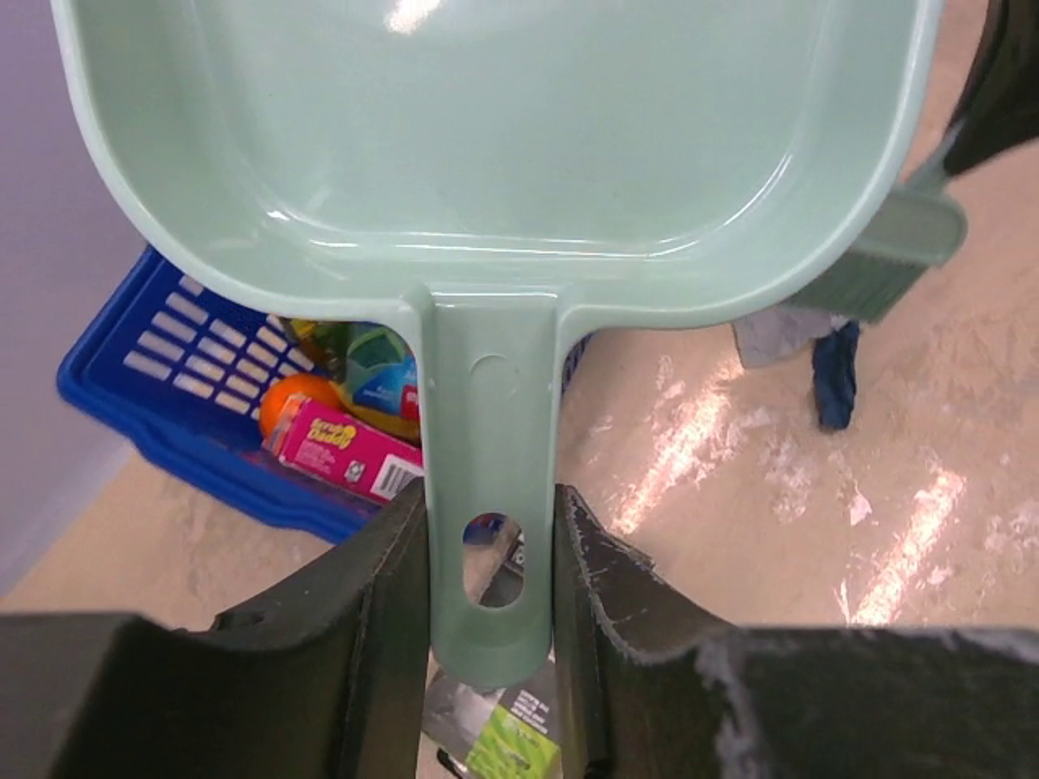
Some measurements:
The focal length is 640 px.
Query: What gripper opening do I need for the handle at [489, 352]?
Result: Approx. 2.5cm
Query: Estimate how far from the lens the mint-green plastic dustpan at [499, 179] is.
Result: Approx. 13.1cm
